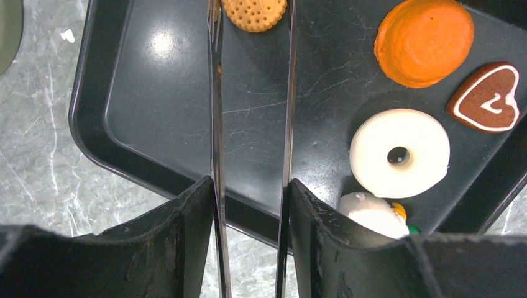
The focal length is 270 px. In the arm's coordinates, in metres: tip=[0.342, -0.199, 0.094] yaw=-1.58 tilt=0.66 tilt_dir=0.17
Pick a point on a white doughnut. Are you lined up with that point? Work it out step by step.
White doughnut: at (401, 127)
Where the gripper would land if lowered straight down: (269, 147)
Gap right in the image ≈ 0.097 m
Gap up in the image ≈ 0.025 m
Image right, in the arm's axes = (cos(yaw), sin(yaw)) = (cos(-1.58), sin(-1.58)) = (-0.009, -1.000)
Image up, in the arm's axes = (-sin(yaw), cos(yaw)) = (1.000, -0.009)
Move = gap right × image right + gap up × image up = 0.097 × (-0.009, -1.000) + 0.025 × (1.000, -0.009) = (0.024, -0.097) m
Target = tip + move = (0.342, -0.199) + (0.024, -0.097) = (0.366, -0.296) m
Distance to move = √(0.024² + (-0.097)²) = 0.100 m
Lined up (within 0.02 m)? 0.100 ≥ 0.02, so no
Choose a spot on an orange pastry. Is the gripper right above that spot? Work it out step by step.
Orange pastry: at (425, 36)
Where the gripper would land if lowered straight down: (269, 147)
Gap right in the image ≈ 0.103 m
Gap up in the image ≈ 0.084 m
Image right, in the arm's axes = (cos(yaw), sin(yaw)) = (cos(-1.58), sin(-1.58)) = (-0.009, -1.000)
Image up, in the arm's axes = (-sin(yaw), cos(yaw)) = (1.000, -0.009)
Move = gap right × image right + gap up × image up = 0.103 × (-0.009, -1.000) + 0.084 × (1.000, -0.009) = (0.083, -0.104) m
Target = tip + move = (0.342, -0.199) + (0.083, -0.104) = (0.425, -0.303) m
Distance to move = √(0.083² + (-0.104)²) = 0.133 m
Lined up (within 0.02 m)? 0.133 ≥ 0.02, so no
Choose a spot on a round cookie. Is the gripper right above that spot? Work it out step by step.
Round cookie: at (255, 15)
Where the gripper would land if lowered straight down: (269, 147)
Gap right in the image ≈ -0.010 m
Gap up in the image ≈ 0.102 m
Image right, in the arm's axes = (cos(yaw), sin(yaw)) = (cos(-1.58), sin(-1.58)) = (-0.009, -1.000)
Image up, in the arm's axes = (-sin(yaw), cos(yaw)) = (1.000, -0.009)
Move = gap right × image right + gap up × image up = -0.010 × (-0.009, -1.000) + 0.102 × (1.000, -0.009) = (0.102, 0.009) m
Target = tip + move = (0.342, -0.199) + (0.102, 0.009) = (0.444, -0.190) m
Distance to move = √(0.102² + 0.009²) = 0.102 m
Lined up (within 0.02 m)? 0.102 ≥ 0.02, so no
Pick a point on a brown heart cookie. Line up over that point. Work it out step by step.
Brown heart cookie: at (481, 107)
Where the gripper would land if lowered straight down: (269, 147)
Gap right in the image ≈ 0.156 m
Gap up in the image ≈ 0.039 m
Image right, in the arm's axes = (cos(yaw), sin(yaw)) = (cos(-1.58), sin(-1.58)) = (-0.009, -1.000)
Image up, in the arm's axes = (-sin(yaw), cos(yaw)) = (1.000, -0.009)
Move = gap right × image right + gap up × image up = 0.156 × (-0.009, -1.000) + 0.039 × (1.000, -0.009) = (0.038, -0.156) m
Target = tip + move = (0.342, -0.199) + (0.038, -0.156) = (0.380, -0.355) m
Distance to move = √(0.038² + (-0.156)²) = 0.161 m
Lined up to begin with (within 0.02 m)? 0.161 ≥ 0.02, so no
